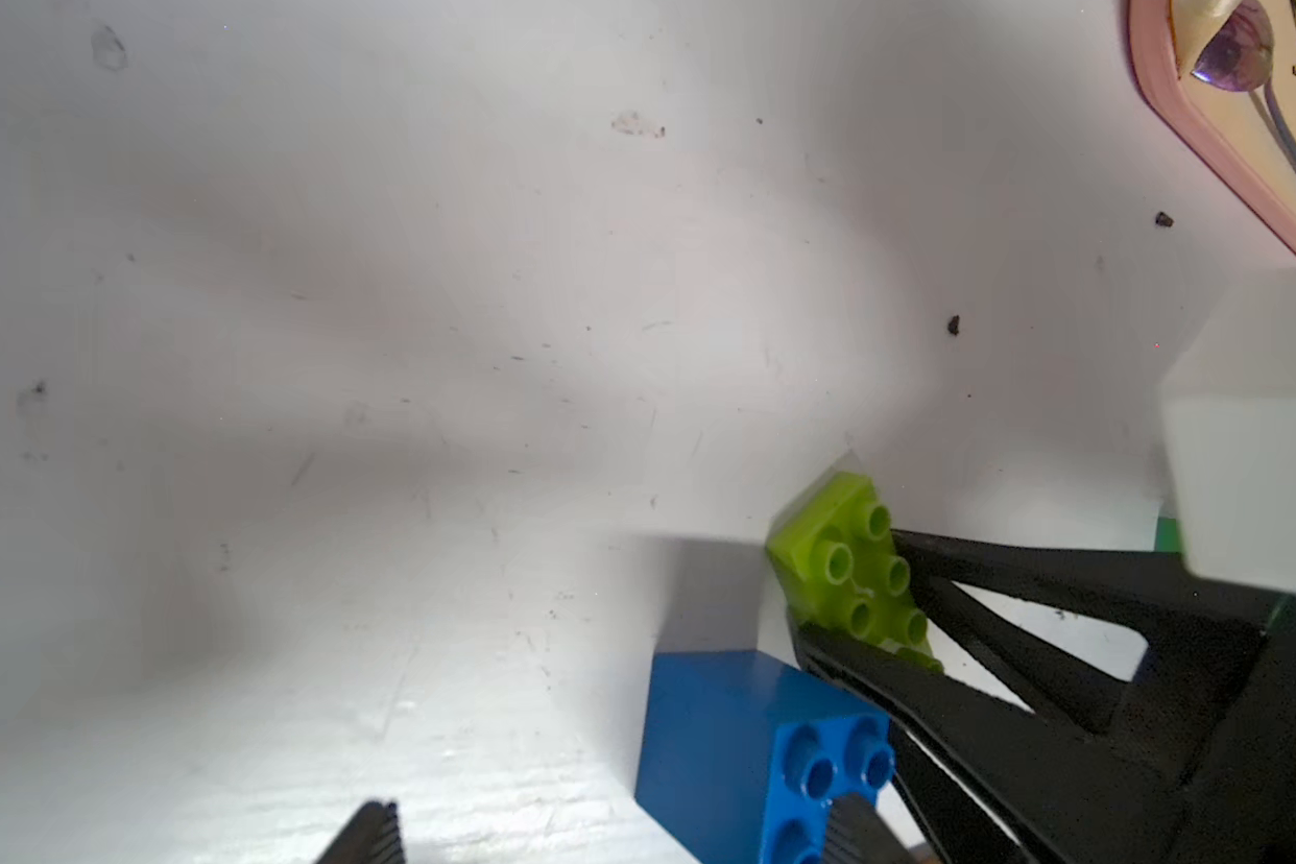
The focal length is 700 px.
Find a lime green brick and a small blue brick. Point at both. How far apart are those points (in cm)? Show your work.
Lime green brick: pixel (841, 576), depth ~ 16.6 cm
Small blue brick: pixel (765, 741), depth ~ 12.8 cm
Difference in the image plane ~ 3.4 cm
Depth difference = 16.6 - 12.8 = 3.8 cm
Distance = sqrt(difference in the image plane**2 + depth difference**2) = sqrt(3.4**2 + 3.8**2) = 5.1 cm
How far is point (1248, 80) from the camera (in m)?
0.268
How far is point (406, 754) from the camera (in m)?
0.130
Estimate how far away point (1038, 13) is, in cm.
22.1
